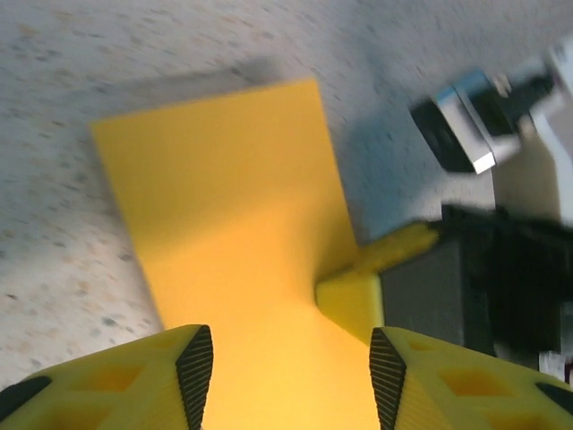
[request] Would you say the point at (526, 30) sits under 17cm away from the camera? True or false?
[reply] False.
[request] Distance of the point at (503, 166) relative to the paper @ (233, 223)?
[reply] Measured point to point, the paper @ (233, 223) and the point at (503, 166) are 12.4cm apart.
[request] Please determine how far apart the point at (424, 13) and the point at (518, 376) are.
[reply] Going straight from the point at (424, 13) to the point at (518, 376) covers 25.7cm.
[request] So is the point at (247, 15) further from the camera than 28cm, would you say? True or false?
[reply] False.
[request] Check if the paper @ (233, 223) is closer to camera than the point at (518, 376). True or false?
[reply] False.
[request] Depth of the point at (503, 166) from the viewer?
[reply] The distance between the lens and the point at (503, 166) is 15.6cm.
